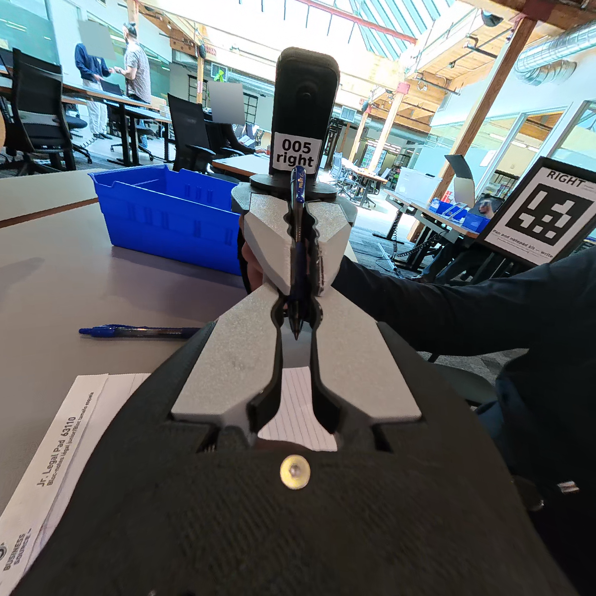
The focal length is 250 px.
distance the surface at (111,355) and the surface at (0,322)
Straight line: 0.11 metres.

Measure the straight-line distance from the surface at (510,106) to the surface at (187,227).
Somewhere around 6.10 metres.

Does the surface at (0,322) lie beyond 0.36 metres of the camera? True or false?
False.

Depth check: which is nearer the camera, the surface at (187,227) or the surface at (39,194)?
That would be the surface at (187,227).

